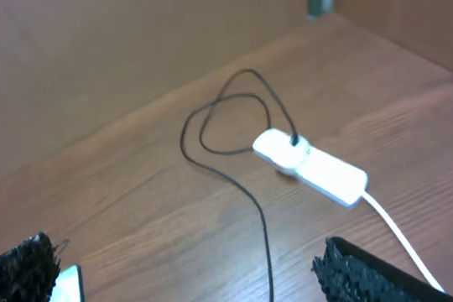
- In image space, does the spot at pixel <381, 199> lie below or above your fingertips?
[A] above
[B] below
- A
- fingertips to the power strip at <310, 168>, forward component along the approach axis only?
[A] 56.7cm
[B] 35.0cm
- B
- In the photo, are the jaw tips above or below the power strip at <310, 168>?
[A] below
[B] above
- A
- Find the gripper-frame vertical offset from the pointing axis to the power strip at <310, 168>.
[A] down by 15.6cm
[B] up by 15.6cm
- A
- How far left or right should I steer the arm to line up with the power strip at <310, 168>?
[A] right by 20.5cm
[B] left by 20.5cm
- A
